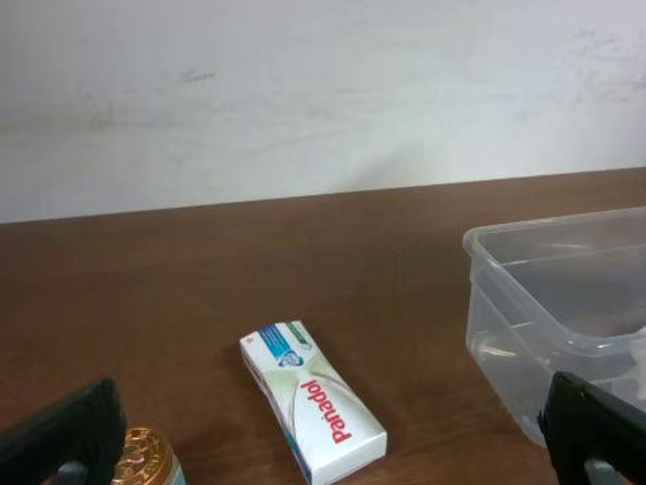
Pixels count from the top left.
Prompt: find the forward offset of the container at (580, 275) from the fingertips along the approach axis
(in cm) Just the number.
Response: 24.2

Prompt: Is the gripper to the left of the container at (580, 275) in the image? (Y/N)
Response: Y

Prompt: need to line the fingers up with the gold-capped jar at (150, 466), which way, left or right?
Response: left

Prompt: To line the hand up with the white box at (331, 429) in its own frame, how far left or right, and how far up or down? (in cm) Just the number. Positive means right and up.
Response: (-0.3, -14.2)

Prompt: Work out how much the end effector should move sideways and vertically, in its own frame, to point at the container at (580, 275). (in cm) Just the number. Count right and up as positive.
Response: (20.2, -11.0)

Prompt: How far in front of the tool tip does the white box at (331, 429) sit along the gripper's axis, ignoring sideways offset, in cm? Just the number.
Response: 11.5

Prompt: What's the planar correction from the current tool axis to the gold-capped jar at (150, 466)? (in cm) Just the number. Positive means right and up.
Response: (-9.2, -12.1)

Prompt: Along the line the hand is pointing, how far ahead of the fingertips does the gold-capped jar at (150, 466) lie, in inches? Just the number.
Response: 2.9

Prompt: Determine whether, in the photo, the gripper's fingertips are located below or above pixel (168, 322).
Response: below

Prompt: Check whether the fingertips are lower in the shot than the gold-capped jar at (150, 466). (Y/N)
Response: N

